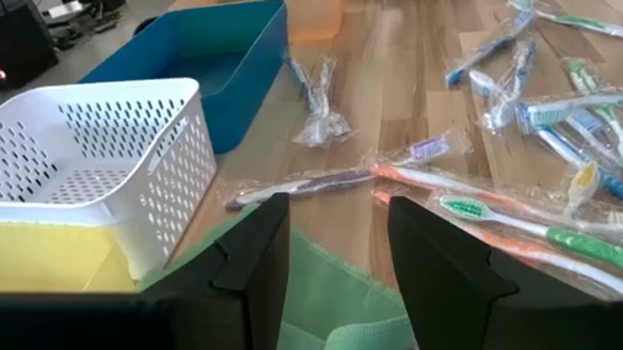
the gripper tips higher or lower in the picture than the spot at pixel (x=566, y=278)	higher
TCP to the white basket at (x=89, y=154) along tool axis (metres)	0.280
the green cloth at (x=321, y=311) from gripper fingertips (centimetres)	15.2
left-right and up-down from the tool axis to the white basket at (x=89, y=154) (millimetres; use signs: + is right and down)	[-230, 87]
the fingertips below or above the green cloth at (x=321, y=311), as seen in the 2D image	above
